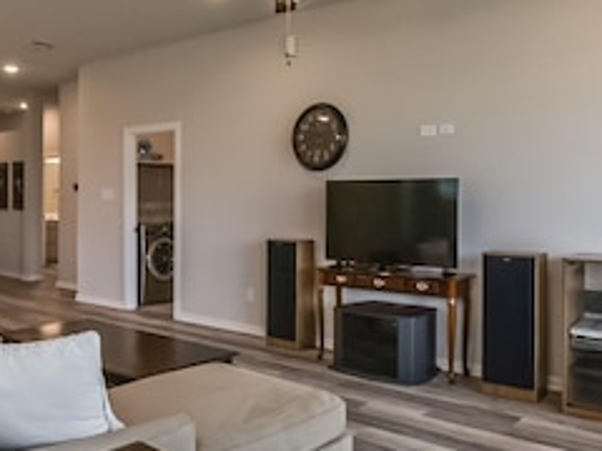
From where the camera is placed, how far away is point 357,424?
3862 millimetres

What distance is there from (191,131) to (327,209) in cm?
209

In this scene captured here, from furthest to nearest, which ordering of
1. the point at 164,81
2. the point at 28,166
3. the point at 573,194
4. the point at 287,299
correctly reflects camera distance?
the point at 28,166
the point at 164,81
the point at 287,299
the point at 573,194

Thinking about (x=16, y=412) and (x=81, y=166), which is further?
(x=81, y=166)

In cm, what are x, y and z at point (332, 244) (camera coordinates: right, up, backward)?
(24, -13, -529)

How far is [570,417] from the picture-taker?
13.3 ft

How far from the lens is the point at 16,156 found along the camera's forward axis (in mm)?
10094

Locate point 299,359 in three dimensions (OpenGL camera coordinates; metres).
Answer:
(-0.03, -1.10, -5.36)

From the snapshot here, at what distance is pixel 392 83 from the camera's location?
5.21 m

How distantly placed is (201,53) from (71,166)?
365cm

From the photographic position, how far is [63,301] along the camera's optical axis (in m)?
8.05

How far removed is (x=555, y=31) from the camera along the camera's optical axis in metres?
4.41

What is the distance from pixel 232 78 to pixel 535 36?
2.96 meters

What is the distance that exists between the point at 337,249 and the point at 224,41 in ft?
8.41

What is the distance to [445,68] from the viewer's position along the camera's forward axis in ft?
16.2

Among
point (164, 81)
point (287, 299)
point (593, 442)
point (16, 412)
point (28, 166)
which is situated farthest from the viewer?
point (28, 166)

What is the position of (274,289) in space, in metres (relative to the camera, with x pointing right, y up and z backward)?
(-0.25, -0.55, -5.73)

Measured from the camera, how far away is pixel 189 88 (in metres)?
6.63

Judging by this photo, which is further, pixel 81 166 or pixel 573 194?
pixel 81 166

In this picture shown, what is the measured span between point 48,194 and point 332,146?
801cm

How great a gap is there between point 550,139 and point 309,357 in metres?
2.58

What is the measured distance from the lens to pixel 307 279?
564 centimetres

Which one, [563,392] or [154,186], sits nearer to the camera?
[563,392]
